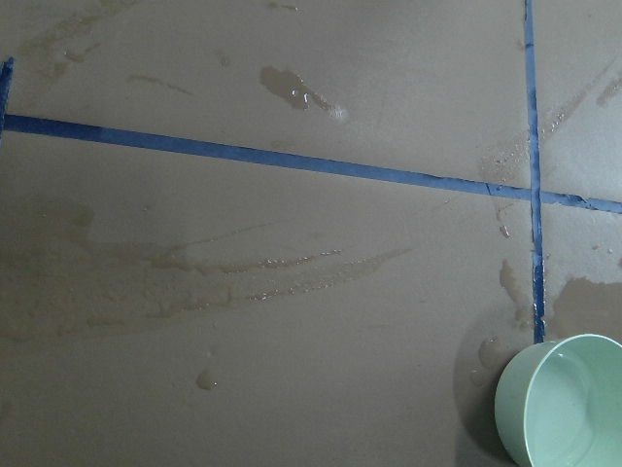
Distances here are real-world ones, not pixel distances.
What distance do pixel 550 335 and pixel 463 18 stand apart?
0.273 metres

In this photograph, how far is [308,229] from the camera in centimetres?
31.7

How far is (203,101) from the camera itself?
0.306 m

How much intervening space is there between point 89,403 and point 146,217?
114 millimetres

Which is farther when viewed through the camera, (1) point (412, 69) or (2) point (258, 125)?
(1) point (412, 69)

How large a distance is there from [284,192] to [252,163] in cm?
2.9

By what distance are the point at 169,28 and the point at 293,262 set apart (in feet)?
0.587

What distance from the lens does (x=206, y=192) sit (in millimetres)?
299

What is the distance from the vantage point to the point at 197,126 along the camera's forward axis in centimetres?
30.3

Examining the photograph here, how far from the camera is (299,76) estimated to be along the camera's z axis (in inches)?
12.98

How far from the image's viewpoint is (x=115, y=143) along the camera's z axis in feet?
0.938

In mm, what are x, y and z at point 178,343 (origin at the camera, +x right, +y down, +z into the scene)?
(-83, 67, 282)

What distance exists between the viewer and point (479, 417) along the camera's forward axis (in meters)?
0.339

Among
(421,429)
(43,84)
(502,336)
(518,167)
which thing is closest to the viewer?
(43,84)

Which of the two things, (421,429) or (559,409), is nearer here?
(421,429)

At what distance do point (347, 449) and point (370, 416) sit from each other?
27 mm

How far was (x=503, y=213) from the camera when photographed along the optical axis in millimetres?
369

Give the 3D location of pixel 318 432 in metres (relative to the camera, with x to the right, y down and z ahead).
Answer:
(0.005, 0.131, 0.302)

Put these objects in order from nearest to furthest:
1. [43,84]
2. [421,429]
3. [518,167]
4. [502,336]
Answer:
[43,84]
[421,429]
[502,336]
[518,167]

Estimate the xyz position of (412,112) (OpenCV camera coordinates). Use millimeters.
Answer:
(79, -97, 354)

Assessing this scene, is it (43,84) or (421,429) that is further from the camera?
(421,429)

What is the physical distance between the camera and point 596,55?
1.387 feet

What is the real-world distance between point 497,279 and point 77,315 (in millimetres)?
301
